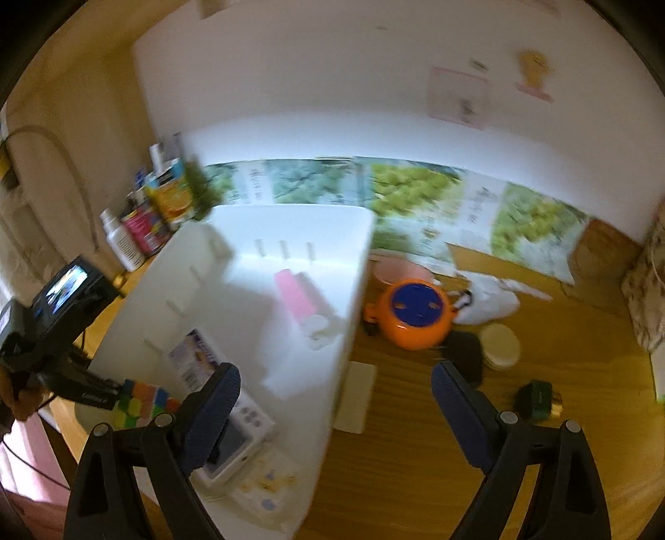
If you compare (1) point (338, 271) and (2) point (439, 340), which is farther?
(1) point (338, 271)

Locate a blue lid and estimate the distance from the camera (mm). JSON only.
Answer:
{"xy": [411, 318], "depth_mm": 234}

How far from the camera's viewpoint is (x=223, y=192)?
1.483ft

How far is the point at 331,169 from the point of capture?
35.0cm

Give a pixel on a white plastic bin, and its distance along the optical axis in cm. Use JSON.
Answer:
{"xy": [332, 237], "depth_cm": 29.9}

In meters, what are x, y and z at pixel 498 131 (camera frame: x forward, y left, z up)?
(0.224, -0.200, 0.199)

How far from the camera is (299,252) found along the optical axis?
332mm

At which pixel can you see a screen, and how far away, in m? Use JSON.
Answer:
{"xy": [238, 436], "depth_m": 0.180}

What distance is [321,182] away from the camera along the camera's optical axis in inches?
14.81

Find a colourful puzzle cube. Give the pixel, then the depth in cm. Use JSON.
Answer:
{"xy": [141, 401], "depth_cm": 17.2}

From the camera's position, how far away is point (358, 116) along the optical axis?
0.278 metres

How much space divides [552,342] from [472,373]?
5.65 inches

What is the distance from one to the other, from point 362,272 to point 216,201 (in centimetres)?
42.1

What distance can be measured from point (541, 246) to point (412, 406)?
12.96 inches

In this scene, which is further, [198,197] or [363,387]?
[198,197]

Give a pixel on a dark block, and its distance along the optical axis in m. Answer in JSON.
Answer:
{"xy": [463, 352], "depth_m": 0.217}

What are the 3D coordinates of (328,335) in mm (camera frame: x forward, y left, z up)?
(269, 8, -45)

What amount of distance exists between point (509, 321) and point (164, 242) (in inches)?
23.24

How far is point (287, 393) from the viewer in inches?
9.08

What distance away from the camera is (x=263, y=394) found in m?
0.232

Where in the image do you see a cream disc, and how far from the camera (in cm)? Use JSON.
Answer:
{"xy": [501, 344], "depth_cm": 22.5}

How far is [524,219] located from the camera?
29.5 centimetres

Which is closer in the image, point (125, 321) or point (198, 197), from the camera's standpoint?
point (125, 321)
